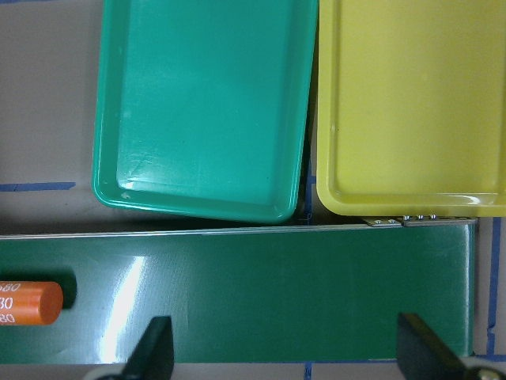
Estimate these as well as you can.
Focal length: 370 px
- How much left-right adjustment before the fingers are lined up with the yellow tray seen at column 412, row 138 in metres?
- right 0.182 meters
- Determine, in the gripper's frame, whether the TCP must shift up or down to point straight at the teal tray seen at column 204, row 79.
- up
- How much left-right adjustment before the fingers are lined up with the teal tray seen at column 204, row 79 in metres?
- left 0.075 meters
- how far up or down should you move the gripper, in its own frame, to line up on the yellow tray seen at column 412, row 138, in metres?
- up 0.088 meters
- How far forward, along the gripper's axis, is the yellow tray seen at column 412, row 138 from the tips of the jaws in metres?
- ~0.306 meters
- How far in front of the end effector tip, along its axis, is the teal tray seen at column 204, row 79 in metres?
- ~0.317 meters
